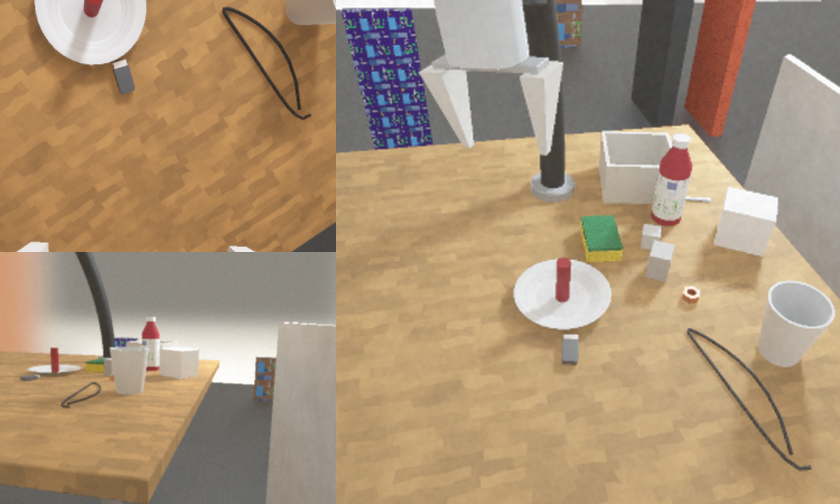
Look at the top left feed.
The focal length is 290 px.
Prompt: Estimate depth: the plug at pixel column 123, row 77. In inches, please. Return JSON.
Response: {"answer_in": 17.4}

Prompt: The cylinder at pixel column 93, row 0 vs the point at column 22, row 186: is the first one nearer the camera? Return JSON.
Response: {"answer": true}

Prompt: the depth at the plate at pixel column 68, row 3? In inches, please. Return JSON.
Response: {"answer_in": 16.0}

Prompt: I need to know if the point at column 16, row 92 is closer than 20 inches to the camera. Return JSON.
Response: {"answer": true}

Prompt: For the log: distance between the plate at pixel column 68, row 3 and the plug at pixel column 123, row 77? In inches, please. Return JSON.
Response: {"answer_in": 5.0}

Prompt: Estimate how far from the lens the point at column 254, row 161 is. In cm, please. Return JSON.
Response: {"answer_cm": 55.1}

